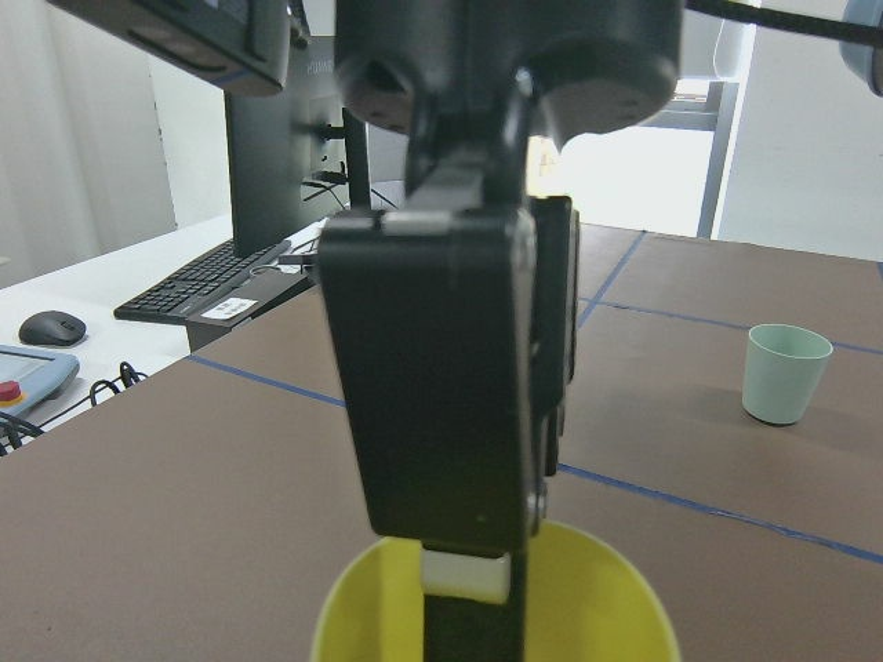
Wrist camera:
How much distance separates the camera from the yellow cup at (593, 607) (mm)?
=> 158 mm
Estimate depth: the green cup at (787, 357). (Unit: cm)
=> 62.1 cm
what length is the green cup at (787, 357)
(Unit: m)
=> 0.104 m
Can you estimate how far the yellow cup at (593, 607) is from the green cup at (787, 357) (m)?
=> 0.552 m
